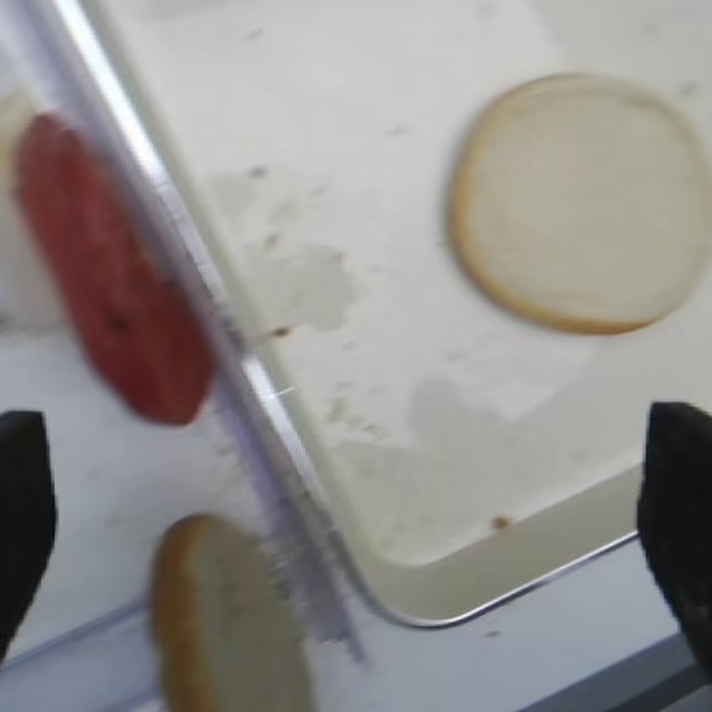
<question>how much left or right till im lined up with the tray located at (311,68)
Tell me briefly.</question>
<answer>Best guess: 0.010 m left.</answer>
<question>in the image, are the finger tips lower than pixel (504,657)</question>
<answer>No.</answer>
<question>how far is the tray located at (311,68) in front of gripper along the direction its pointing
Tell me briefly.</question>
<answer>Still 0.172 m.</answer>
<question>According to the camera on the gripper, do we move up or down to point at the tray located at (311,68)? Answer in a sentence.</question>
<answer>Shift up.</answer>
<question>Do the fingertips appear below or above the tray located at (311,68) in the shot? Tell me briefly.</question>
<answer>In the shot, the fingertips are below the tray located at (311,68).</answer>
